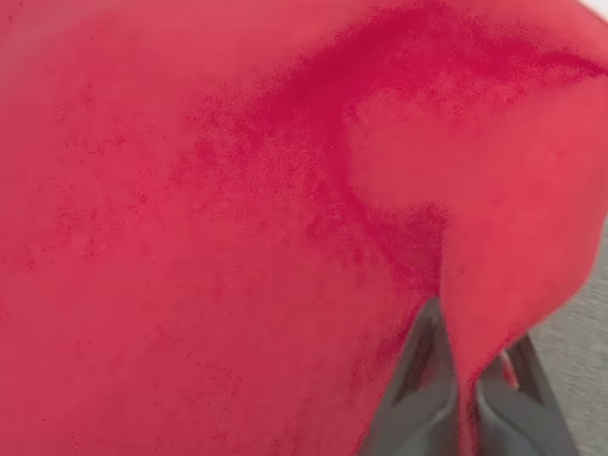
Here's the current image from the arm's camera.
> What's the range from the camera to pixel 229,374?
around 14.8 centimetres
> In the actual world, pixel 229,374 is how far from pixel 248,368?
around 0.4 centimetres
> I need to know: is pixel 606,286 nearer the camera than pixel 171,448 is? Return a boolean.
false
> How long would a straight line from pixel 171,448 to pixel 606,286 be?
around 13.3 centimetres
